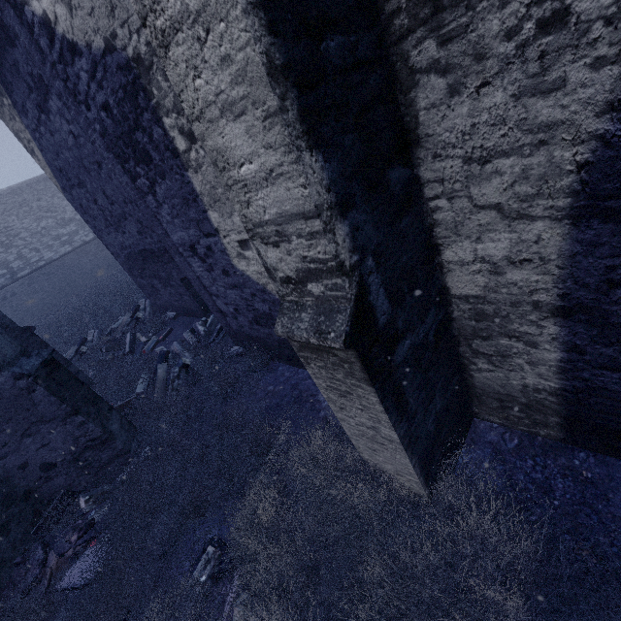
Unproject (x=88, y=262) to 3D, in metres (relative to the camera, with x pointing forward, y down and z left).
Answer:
(25.34, -3.92, 18.10)

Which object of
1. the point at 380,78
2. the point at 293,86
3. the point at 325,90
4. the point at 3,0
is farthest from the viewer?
the point at 3,0

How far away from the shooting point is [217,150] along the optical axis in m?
1.63

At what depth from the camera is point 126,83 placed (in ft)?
10.8

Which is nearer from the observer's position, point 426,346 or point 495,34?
point 495,34

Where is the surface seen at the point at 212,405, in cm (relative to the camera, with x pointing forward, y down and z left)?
(529, 161, 168)

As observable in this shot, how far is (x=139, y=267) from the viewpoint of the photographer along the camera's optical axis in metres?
9.23

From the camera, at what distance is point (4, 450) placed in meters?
4.16

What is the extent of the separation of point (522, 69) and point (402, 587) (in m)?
3.28

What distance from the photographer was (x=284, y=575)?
2.72 m

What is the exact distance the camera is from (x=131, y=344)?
898cm

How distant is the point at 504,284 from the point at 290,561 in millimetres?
2943

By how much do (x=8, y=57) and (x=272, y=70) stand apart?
809cm

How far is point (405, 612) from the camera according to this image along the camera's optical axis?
2.17 m

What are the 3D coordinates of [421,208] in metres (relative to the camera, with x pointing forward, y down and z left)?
(2.24, -0.74, -0.80)

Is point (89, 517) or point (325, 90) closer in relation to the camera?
point (325, 90)

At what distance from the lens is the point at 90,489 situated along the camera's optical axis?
4711 millimetres

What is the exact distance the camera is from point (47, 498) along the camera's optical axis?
4.49 metres

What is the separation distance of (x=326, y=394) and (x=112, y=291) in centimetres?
1741

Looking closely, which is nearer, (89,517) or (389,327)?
(389,327)

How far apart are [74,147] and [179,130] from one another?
5.15 m

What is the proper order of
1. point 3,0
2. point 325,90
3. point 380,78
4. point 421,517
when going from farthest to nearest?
point 3,0 > point 421,517 > point 380,78 > point 325,90

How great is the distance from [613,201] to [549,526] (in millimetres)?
2477
